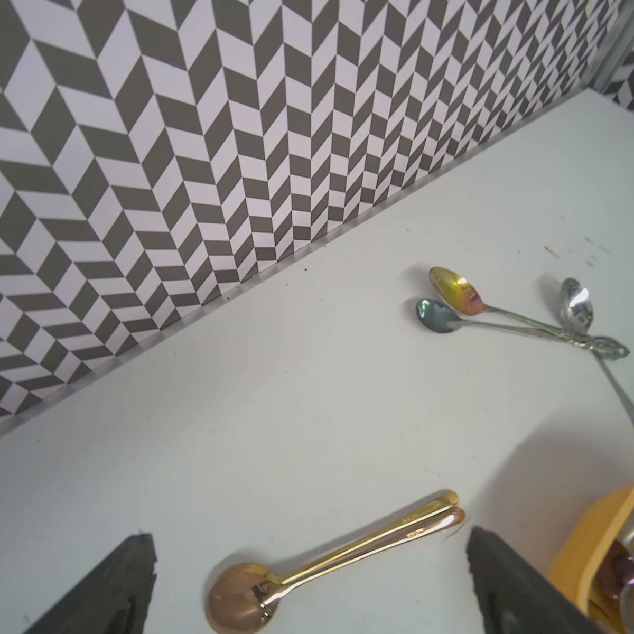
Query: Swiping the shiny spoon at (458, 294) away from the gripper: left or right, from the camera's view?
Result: right
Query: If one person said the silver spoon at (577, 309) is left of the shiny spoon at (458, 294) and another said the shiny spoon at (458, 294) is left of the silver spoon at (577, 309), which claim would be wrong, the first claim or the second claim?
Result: the first claim
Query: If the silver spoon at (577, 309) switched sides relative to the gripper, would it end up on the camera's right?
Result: no
